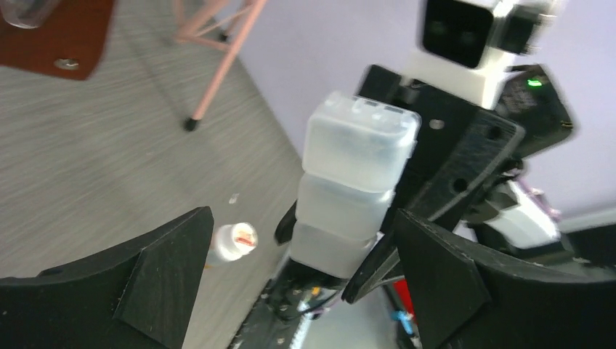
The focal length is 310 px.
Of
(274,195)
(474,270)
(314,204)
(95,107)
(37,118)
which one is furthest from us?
(274,195)

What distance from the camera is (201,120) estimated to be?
1.896 feet

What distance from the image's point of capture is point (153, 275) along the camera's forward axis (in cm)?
9.2

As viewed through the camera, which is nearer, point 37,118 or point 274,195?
point 37,118

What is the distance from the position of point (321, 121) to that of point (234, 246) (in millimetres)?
324

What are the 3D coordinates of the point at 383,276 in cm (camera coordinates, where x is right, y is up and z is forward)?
(4.0, -5.4, 16.7)

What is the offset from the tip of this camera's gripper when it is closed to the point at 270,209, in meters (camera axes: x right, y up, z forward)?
(-0.074, -0.053, 0.498)

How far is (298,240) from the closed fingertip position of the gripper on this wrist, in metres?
0.02

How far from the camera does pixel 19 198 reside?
323 millimetres

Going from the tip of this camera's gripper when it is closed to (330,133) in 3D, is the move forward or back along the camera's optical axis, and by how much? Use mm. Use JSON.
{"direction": "back", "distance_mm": 35}

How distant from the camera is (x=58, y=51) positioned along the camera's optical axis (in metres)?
0.36

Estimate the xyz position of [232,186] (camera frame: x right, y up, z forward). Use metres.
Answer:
(-0.140, -0.021, 0.580)

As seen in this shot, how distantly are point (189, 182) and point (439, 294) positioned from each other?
468 millimetres

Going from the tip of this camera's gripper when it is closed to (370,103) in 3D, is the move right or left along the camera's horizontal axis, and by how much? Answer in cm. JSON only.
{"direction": "right", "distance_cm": 2.7}

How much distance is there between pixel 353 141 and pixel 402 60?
2.047 feet

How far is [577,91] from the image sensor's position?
1.946 ft

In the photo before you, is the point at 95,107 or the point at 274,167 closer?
the point at 95,107

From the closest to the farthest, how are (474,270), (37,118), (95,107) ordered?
(474,270)
(37,118)
(95,107)

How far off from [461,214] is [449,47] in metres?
0.10

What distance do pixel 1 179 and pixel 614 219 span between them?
3.289 feet

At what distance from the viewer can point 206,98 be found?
0.52m

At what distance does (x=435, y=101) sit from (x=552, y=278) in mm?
142

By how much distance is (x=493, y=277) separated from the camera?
0.07 meters

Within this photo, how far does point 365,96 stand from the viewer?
191 mm

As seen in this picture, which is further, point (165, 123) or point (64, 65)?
point (165, 123)

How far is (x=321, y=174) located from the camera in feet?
0.42

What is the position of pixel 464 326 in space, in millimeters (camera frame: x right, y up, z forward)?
(43, -41, 85)
